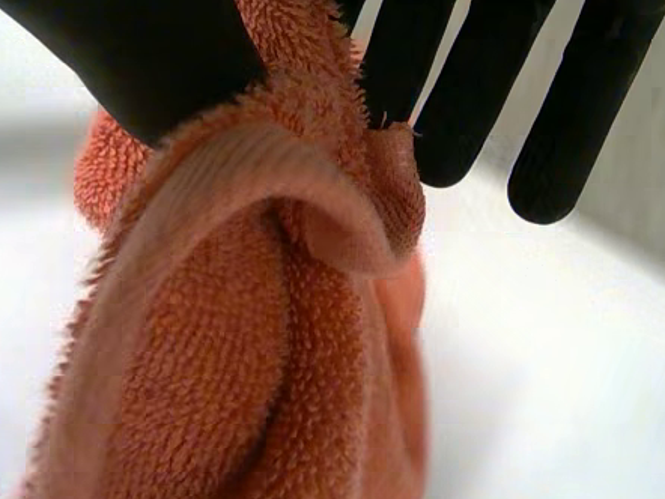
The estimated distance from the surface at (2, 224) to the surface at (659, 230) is 56.9 centimetres.
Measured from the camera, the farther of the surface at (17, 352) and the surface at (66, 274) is the surface at (66, 274).
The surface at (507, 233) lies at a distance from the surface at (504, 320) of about 14.3 centimetres.
